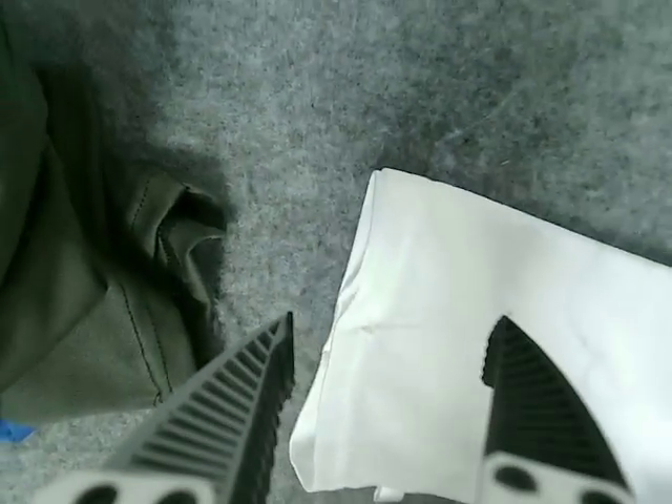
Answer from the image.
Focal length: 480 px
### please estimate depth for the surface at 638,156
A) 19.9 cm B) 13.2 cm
A

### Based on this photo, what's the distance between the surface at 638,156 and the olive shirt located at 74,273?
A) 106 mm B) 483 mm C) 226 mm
C

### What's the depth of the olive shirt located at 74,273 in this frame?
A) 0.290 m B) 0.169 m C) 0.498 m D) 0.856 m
B

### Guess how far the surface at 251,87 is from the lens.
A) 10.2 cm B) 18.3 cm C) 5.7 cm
B

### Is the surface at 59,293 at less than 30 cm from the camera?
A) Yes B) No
A

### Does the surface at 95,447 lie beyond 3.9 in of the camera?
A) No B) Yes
B

